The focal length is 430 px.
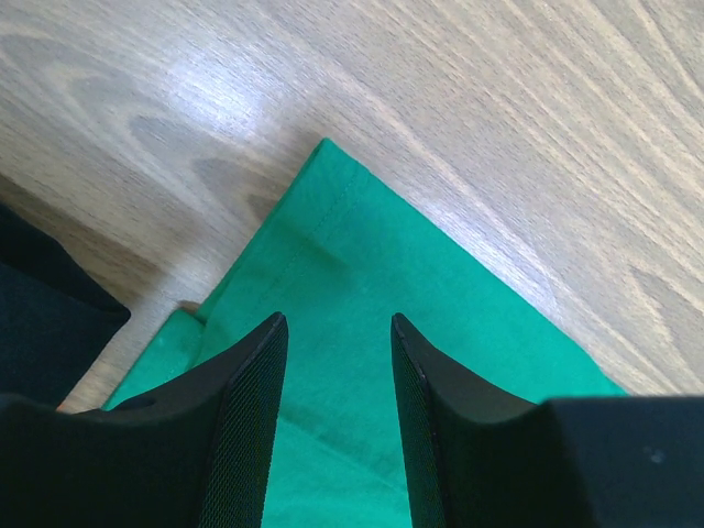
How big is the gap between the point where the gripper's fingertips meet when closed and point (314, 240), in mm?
41

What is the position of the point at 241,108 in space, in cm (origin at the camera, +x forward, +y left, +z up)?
(16.1, 4.3, 6.0)

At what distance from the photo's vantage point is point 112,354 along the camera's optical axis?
6.91 inches

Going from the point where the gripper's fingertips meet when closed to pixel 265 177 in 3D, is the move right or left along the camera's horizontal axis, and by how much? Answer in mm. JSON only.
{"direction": "left", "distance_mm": 29}

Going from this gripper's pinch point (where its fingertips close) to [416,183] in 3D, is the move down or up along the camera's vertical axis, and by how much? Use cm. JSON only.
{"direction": "up", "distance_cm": 5.5}

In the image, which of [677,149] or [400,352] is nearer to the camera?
[400,352]

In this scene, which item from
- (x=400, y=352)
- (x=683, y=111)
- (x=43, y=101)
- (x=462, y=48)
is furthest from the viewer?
(x=683, y=111)

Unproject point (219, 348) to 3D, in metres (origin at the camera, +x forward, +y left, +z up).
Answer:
(0.178, 0.056, -0.033)

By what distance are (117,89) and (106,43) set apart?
0.049ft

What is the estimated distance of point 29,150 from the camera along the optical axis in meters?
0.15

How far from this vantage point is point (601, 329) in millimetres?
215

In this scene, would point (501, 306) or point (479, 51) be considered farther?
point (501, 306)

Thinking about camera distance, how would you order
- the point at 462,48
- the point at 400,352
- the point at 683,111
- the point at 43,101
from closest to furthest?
the point at 400,352, the point at 43,101, the point at 462,48, the point at 683,111

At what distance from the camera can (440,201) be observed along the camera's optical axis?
0.18m

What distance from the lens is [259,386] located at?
0.328 feet

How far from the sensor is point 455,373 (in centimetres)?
9.1

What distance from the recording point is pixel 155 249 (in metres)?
0.17

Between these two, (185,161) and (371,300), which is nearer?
(185,161)

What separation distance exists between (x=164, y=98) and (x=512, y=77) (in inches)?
5.37

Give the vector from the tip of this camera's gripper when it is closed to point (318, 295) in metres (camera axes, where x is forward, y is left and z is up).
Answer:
(0.032, 0.009, 0.008)

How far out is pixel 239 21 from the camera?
0.15m

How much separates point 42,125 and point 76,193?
25mm

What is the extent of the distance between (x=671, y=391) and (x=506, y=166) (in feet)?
0.53

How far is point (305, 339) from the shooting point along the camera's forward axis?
18.6 cm

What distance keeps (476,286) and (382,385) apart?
0.06 metres

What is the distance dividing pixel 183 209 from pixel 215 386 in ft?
0.34

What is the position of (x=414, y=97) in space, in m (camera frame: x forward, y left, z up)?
(0.171, -0.024, 0.068)
